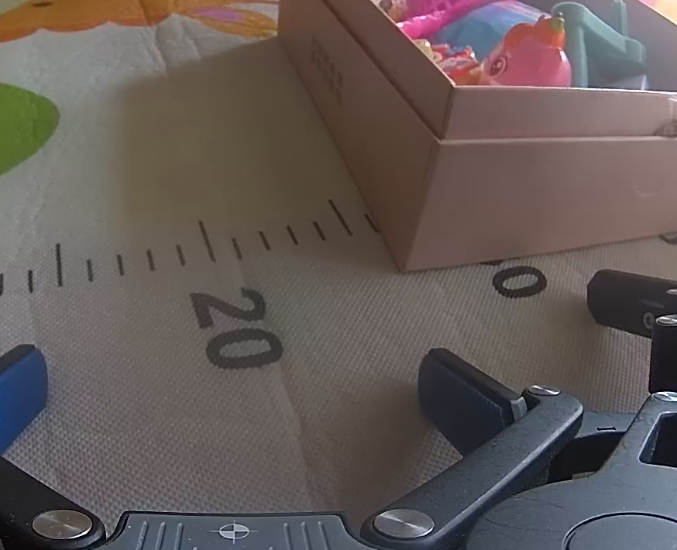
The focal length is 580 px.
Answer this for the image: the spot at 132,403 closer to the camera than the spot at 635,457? no
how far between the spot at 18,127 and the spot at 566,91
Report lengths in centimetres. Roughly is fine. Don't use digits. twenty-two centimetres
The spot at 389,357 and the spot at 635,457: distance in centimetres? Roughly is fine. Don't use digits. ten centimetres
